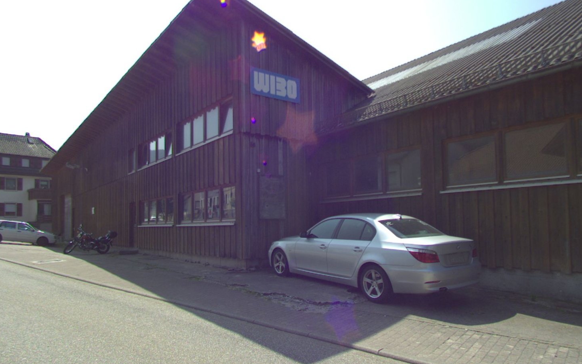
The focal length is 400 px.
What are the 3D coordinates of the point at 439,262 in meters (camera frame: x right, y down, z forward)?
(2.29, 1.21, 6.25)

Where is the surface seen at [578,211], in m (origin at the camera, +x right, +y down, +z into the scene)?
(4.72, 0.48, 6.80)

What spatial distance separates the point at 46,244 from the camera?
81.1ft

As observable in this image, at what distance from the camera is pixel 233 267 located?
10.7 metres

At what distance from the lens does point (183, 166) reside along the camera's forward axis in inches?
532

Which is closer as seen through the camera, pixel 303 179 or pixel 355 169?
pixel 303 179

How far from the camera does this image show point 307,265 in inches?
326

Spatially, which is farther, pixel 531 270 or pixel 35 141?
pixel 35 141

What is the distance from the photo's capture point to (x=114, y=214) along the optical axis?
20265mm

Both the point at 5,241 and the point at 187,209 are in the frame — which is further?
the point at 5,241

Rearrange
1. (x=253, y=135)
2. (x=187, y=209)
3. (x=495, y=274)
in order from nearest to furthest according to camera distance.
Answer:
(x=495, y=274) → (x=253, y=135) → (x=187, y=209)

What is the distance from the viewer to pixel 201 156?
486 inches

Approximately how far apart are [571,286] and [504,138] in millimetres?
2770

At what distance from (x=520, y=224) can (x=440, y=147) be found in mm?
2230

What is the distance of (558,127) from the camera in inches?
330

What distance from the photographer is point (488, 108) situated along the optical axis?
8.03 m

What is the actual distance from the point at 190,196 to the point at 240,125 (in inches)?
152

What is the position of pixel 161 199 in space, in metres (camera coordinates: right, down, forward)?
(-5.02, 0.66, 15.20)

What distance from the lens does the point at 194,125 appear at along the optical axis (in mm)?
13326

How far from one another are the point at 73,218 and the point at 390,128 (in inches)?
1117

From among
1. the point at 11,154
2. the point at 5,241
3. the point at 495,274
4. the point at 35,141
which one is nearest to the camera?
the point at 495,274

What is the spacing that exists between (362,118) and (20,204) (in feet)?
163

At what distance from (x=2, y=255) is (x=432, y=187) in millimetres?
17556
